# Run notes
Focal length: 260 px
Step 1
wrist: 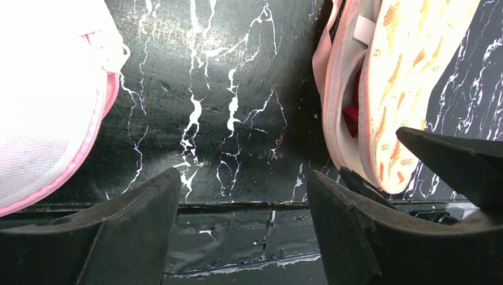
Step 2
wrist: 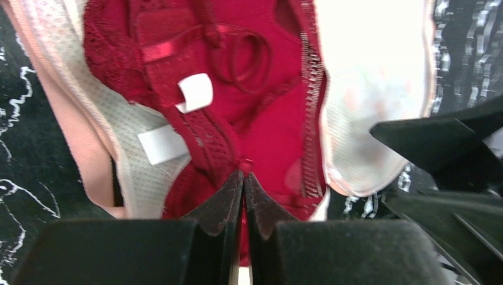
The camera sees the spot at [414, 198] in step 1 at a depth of 424 millimetres.
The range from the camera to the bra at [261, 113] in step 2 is 182 millimetres.
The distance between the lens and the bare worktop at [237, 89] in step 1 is 220 millimetres.
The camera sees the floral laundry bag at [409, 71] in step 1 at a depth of 253 millimetres.
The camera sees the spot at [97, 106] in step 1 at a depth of 142 millimetres.
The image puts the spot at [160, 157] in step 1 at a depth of 202 millimetres.
